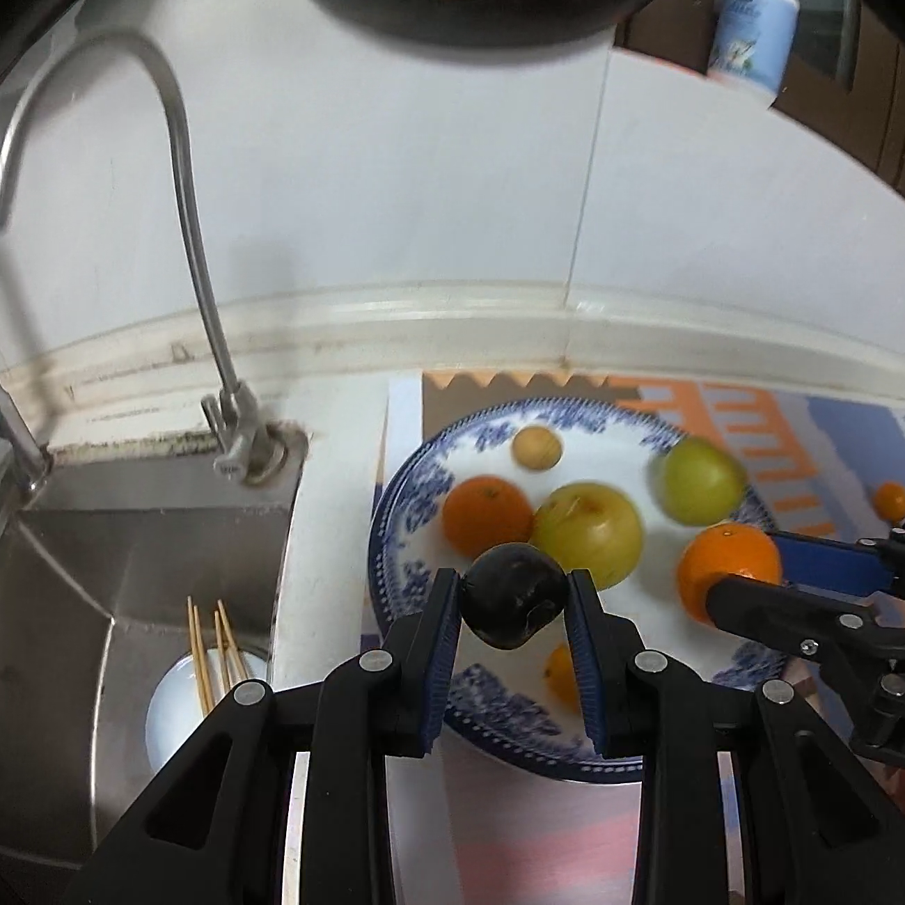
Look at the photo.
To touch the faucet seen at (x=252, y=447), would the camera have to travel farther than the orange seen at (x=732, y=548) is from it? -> yes
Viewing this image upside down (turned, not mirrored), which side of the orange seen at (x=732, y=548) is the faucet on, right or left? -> right
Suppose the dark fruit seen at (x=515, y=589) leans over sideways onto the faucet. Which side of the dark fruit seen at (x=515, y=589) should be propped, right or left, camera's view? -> left
